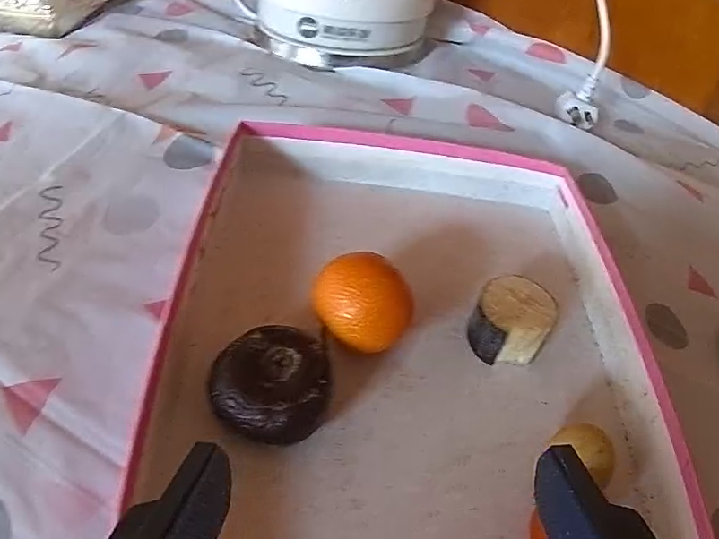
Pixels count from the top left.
Swinging the camera left or right: which one points it more away from the pink-rimmed tray seen at x=168, y=345? Answer in JSON.
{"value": "right"}
Going by the picture, should the pink-rimmed tray seen at x=168, y=345 be shifted right or left to make it more off-centre? Answer in JSON.
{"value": "left"}
